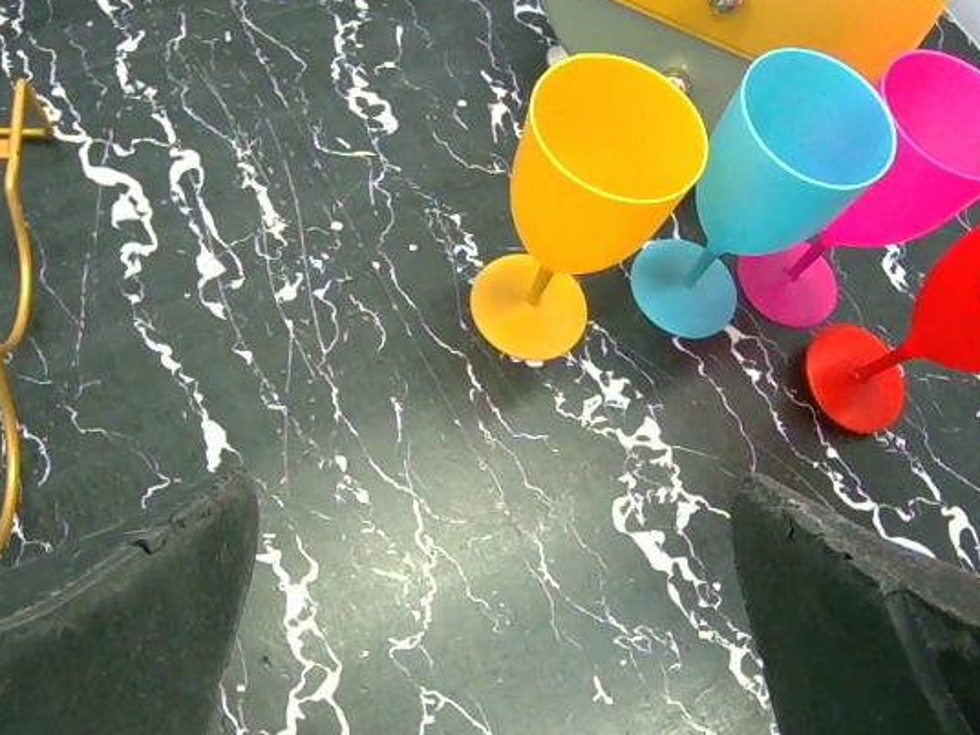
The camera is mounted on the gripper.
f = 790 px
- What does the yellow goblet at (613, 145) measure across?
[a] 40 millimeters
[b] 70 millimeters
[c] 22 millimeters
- b
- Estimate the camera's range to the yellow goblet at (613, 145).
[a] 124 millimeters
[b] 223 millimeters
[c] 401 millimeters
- c
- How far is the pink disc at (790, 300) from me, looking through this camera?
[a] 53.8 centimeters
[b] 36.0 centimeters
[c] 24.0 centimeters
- a
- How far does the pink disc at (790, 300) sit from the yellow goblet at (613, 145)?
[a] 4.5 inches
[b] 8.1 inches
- b
